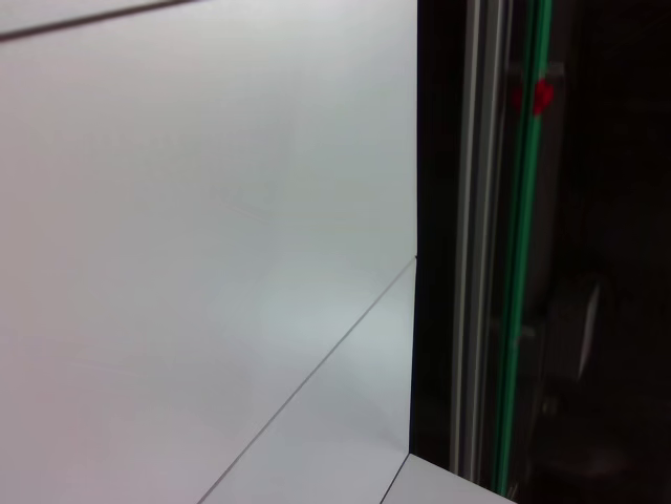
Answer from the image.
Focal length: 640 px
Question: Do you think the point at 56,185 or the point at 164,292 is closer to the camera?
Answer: the point at 56,185

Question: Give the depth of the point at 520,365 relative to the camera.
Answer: 272.9 cm

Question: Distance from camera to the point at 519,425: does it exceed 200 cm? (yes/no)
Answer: yes

